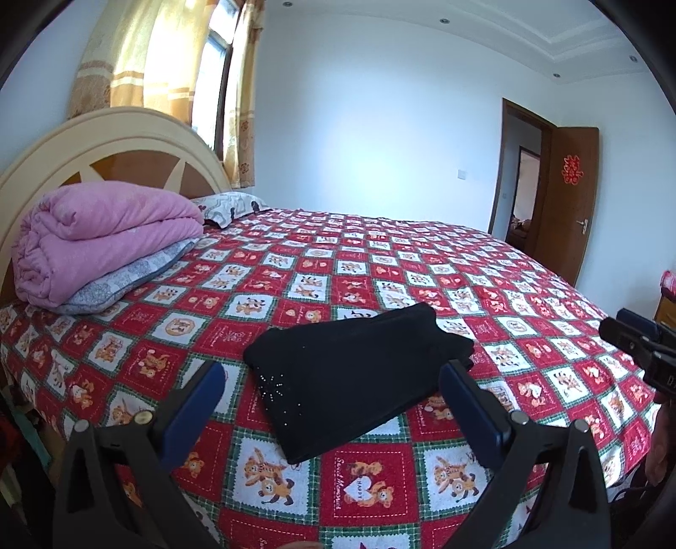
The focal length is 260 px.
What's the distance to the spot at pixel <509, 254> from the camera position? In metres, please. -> about 1.001 m
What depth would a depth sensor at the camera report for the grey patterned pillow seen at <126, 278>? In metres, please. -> about 0.411 m
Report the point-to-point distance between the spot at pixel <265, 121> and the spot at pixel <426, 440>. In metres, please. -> about 2.591 m
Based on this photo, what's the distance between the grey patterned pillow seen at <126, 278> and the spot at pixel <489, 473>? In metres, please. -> about 0.669 m
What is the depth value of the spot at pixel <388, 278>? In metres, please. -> about 0.640 m
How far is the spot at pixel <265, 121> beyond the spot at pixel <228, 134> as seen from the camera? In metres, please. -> about 0.527 m
